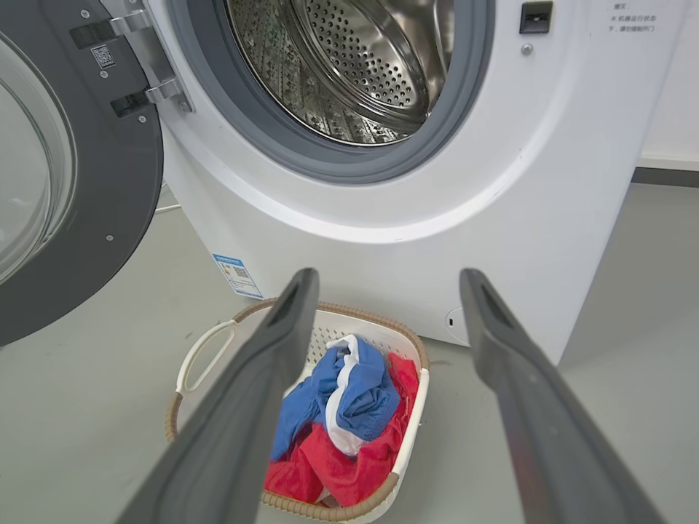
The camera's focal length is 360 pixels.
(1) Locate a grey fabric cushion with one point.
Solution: Not found
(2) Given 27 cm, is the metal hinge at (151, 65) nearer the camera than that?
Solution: Nope
